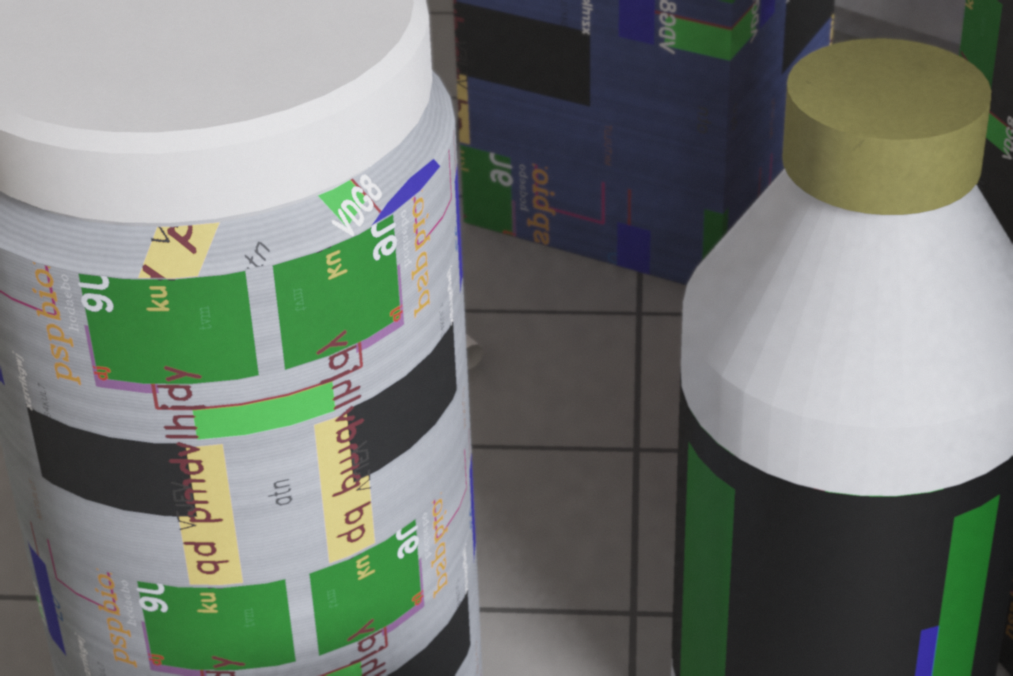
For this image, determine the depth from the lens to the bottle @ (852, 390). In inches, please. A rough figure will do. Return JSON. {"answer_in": 12}
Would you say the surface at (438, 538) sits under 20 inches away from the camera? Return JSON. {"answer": true}
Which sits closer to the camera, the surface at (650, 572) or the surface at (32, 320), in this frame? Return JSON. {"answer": "surface at (32, 320)"}
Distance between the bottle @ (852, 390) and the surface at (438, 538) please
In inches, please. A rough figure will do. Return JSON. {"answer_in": 3}
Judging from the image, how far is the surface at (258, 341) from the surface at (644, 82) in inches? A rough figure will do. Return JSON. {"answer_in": 8}
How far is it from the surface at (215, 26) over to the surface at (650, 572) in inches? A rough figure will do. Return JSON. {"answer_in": 7}
